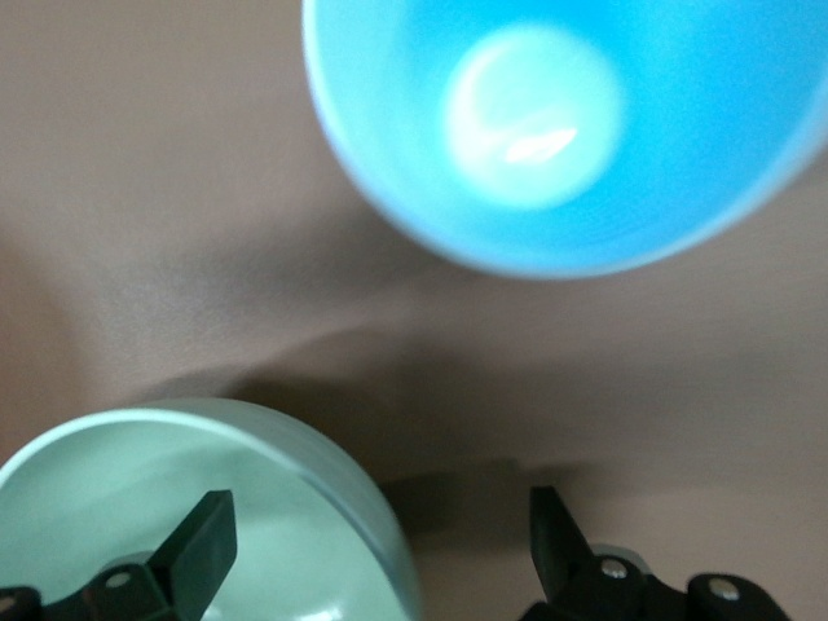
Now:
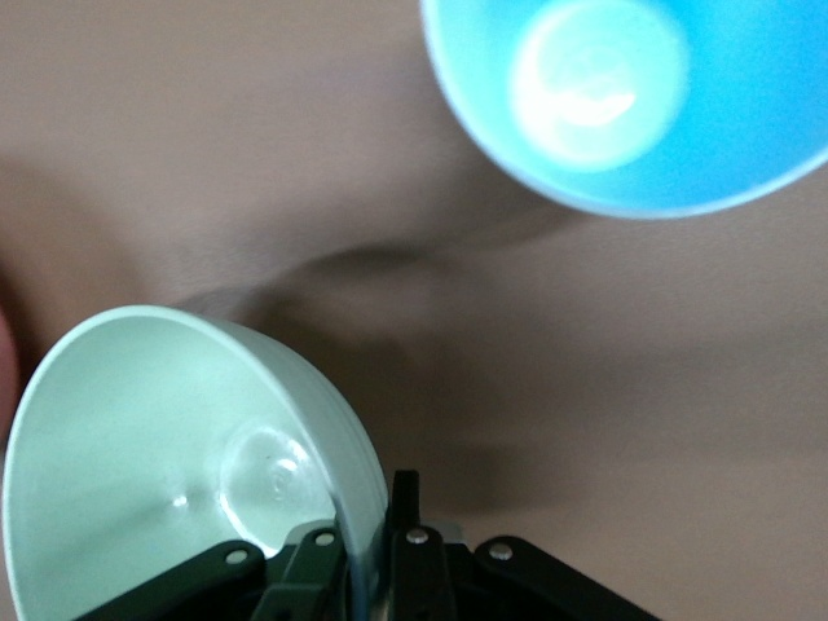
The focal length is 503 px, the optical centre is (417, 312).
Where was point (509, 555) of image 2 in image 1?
on the gripper
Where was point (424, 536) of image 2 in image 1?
on the gripper
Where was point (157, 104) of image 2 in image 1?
[85, 142]
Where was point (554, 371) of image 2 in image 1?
[501, 412]
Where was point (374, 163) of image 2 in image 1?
[309, 201]
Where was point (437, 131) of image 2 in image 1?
hidden
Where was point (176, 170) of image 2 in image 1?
[106, 210]
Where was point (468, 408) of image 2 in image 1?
[415, 452]
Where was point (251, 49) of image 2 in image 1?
[181, 87]
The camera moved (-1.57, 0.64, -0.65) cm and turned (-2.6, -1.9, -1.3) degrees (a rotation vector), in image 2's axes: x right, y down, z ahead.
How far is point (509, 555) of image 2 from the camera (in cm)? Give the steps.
Same point in image 1: it moves with the camera, so can't triangulate
Depth by eye ≈ 10.7 cm
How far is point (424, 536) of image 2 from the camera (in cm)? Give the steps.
Same point in image 1: it moves with the camera, so can't triangulate
Depth by eye ≈ 11.7 cm
